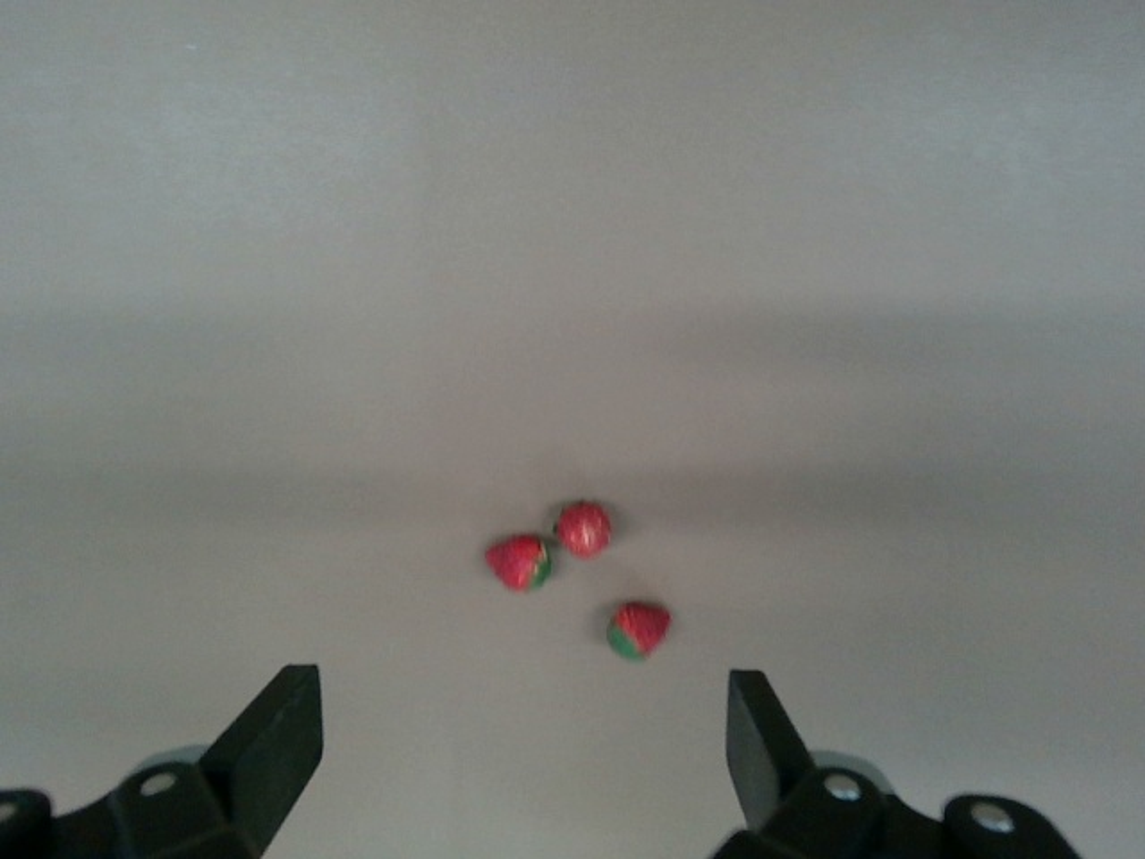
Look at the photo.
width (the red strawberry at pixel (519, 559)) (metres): 0.031
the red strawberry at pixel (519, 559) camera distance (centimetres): 39.5
